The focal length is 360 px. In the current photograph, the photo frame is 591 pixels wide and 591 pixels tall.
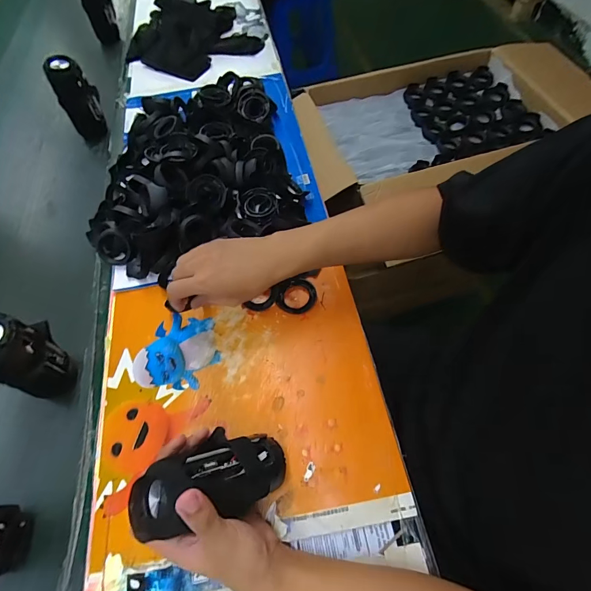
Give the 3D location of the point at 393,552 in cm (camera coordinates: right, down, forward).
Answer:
(10.6, 27.8, 38.8)

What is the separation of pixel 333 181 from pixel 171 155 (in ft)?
1.222

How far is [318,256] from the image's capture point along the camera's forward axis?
18.03 inches

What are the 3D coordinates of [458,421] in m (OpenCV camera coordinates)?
(0.206, 0.159, 0.450)

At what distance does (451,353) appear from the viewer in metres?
0.492

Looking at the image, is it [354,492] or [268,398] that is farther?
[268,398]

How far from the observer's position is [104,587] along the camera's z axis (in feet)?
1.263

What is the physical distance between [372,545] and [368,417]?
13.5cm

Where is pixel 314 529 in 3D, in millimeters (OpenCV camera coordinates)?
(22, 262, 401)

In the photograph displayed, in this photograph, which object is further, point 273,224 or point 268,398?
point 273,224

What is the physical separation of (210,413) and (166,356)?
0.358 ft

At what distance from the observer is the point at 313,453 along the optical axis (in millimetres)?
439

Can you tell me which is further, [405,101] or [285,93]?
[405,101]

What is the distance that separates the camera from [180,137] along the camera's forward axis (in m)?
0.634

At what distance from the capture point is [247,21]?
1.021m

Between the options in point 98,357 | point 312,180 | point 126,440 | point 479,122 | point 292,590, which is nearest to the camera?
point 292,590

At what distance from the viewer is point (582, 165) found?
1.050ft

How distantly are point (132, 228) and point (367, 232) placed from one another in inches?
15.28

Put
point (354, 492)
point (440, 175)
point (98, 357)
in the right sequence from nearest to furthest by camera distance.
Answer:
1. point (354, 492)
2. point (98, 357)
3. point (440, 175)

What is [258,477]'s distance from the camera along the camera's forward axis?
361mm

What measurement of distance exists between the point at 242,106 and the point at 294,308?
460mm

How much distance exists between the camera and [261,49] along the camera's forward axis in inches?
35.90

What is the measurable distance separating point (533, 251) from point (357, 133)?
0.652m
